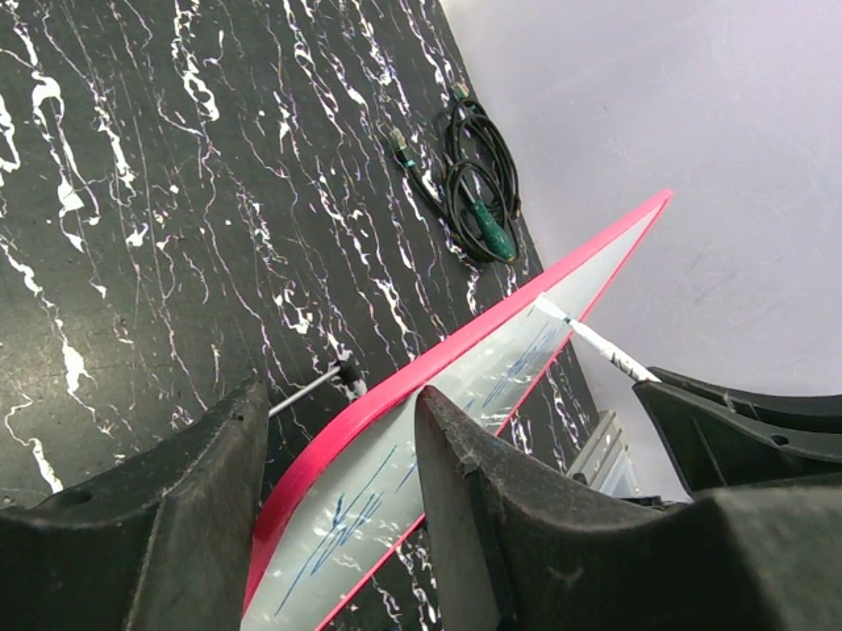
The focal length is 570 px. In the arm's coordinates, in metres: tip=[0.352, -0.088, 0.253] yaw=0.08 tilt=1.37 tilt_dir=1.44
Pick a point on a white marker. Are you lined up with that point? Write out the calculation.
White marker: pixel (638, 373)
Spot straight below the gripper: (338, 388)
Error right in the picture ≈ 0.287 m
Error up in the picture ≈ 0.072 m
Picture right, in the arm's axes = (cos(yaw), sin(yaw)) = (cos(0.08), sin(0.08)) = (0.997, 0.080)
Picture up, in the arm's axes = (-sin(yaw), cos(yaw)) = (-0.080, 0.997)
Move = error right * picture right + error up * picture up = 0.287 * (0.997, 0.080) + 0.072 * (-0.080, 0.997) = (0.280, 0.095) m
Target = tip + move = (0.352, -0.088) + (0.280, 0.095) = (0.632, 0.007) m
Distance to move = sqrt(0.280^2 + 0.095^2) = 0.296 m
Lined up (within 0.02 m)? 0.296 >= 0.02, so no
